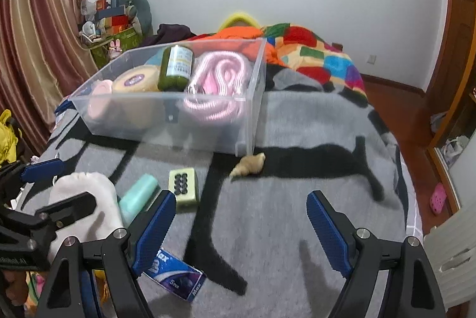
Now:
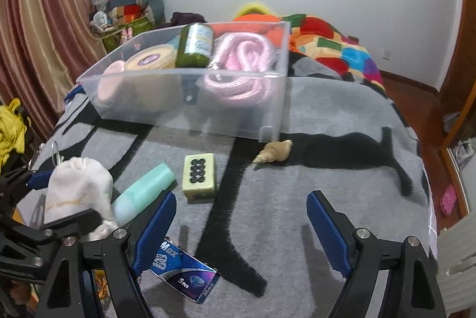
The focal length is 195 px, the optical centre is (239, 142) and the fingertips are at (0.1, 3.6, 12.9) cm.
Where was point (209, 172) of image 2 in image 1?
[191, 185]
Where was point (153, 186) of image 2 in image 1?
[142, 197]
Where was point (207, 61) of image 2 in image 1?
[187, 83]
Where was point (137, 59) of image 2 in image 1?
[124, 79]
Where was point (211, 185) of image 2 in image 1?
[193, 197]
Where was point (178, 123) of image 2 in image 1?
[163, 140]
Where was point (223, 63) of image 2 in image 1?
[201, 85]
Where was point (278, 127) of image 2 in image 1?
[252, 142]
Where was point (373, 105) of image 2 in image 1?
[347, 115]
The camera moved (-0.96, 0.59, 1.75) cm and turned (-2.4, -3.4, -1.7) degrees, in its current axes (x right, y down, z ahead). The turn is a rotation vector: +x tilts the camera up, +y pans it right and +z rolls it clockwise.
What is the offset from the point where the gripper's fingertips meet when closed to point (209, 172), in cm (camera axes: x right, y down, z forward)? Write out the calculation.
Match in image 1: (191, 185)
Lens distortion: small
Corrected for the turn = (191, 185) rotated by (2.4, 3.4, 1.7) degrees = (202, 175)
Shift in x = 202 - 209 = -7 px, too small to triangulate
Depth by eye: about 14.7 cm
Right of the camera = (x - centre x) * depth / focal length = (209 - 239) * 14.7 / 195 = -2.3 cm
Down from the camera = (y - centre y) * depth / focal length = (172 - 142) * 14.7 / 195 = 2.3 cm
Offset = (right, down, depth) - fingertips = (-2.3, 2.3, 14.7) - (0.1, 3.6, 12.9) = (-2.4, -1.3, 1.8) cm
Between the fingers? no
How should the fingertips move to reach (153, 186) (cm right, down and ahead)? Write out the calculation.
Match in image 1: (142, 197)
Lens distortion: too large to triangulate
Depth by eye: about 14.7 cm
Right of the camera: about -7.1 cm
Down from the camera: about 3.6 cm
Offset = (right, down, depth) - fingertips = (-7.1, 3.6, 14.7) - (0.1, 3.6, 12.9) = (-7.2, 0.0, 1.8) cm
Between the fingers? no
